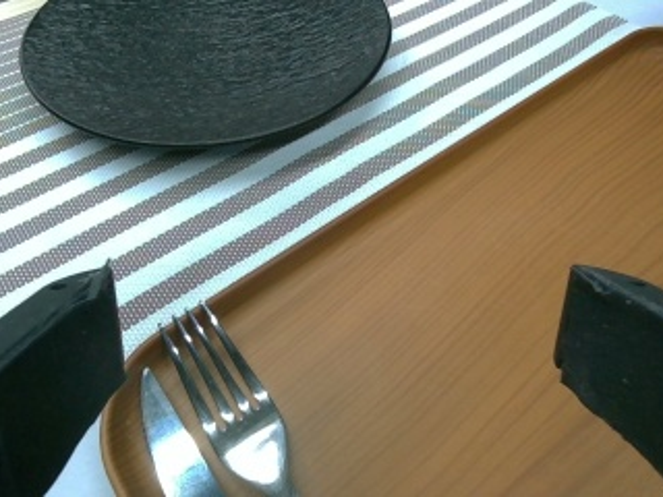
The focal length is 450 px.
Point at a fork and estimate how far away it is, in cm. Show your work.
Pixel: (249, 442)
Endpoints: (201, 424), (264, 389)
Apparent size = √((264 − 201)² + (424 − 389)²) = 72 px
Real size ≈ 2.4 cm
Depth = focal length × real size ÷ apparent size = 450 × 2.4 ÷ 72 = 15.0 cm
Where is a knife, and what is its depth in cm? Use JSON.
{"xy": [185, 475], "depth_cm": 14.0}
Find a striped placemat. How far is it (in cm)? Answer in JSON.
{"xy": [7, 201], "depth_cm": 21.4}
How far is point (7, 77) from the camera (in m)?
0.270
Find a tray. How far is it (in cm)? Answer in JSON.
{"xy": [392, 326], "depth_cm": 17.3}
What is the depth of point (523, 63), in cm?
27.6
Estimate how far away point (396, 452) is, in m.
0.147
